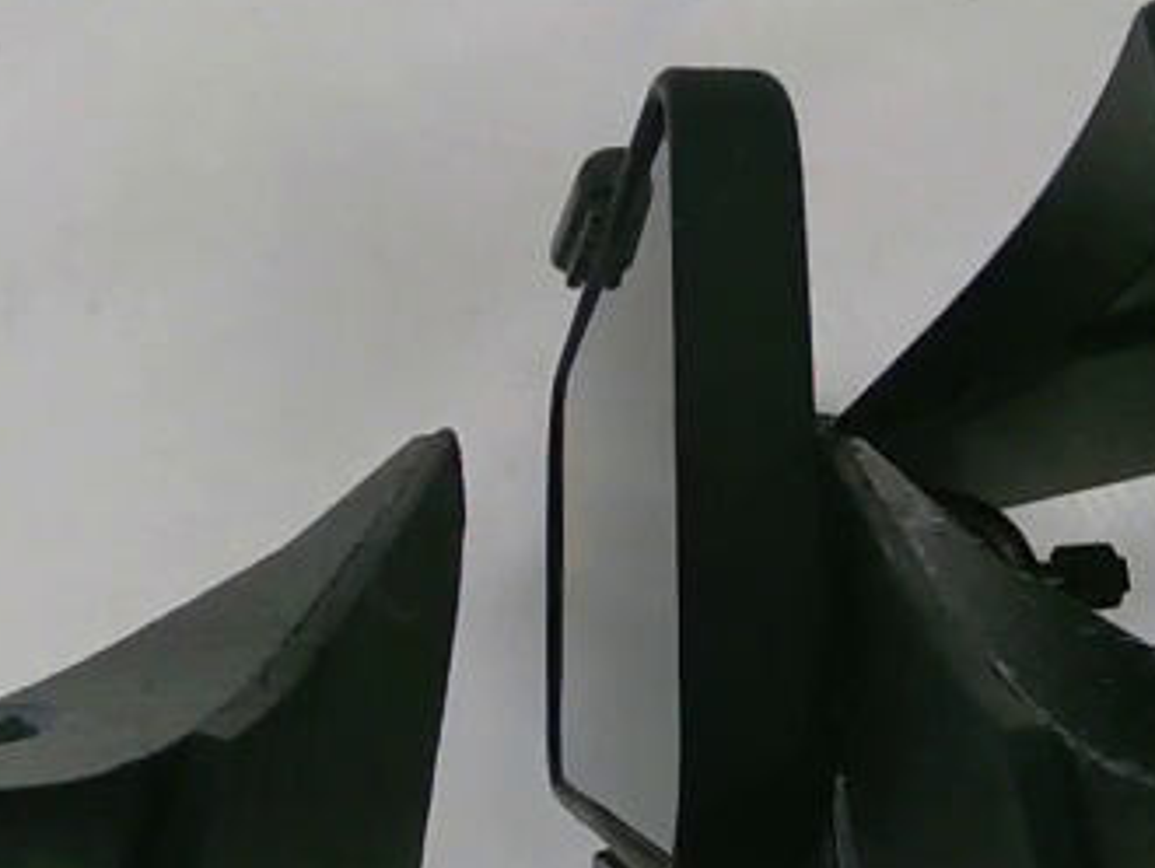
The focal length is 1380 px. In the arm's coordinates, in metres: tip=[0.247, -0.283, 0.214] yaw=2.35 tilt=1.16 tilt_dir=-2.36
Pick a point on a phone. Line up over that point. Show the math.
Phone: at (715, 432)
Where the gripper would land: (654, 600)
Offset right in the image ≈ 0.008 m
Offset up in the image ≈ -0.001 m
Image right, in the arm's axes = (cos(yaw), sin(yaw)) = (cos(2.35), sin(2.35)) = (-0.703, 0.711)
Image up, in the arm's axes = (-sin(yaw), cos(yaw)) = (-0.711, -0.703)
Move = offset right · image right + offset up · image up = 0.008 · (-0.703, 0.711) + (-0.001) · (-0.711, -0.703) = (-0.005, 0.006) m
New position = tip + move = (0.247, -0.283) + (-0.005, 0.006) = (0.242, -0.277) m
Length of the move = √((-0.005)² + 0.006²) = 0.008 m
Lined up to begin with (within 0.02 m)? 0.008 < 0.02, so yes
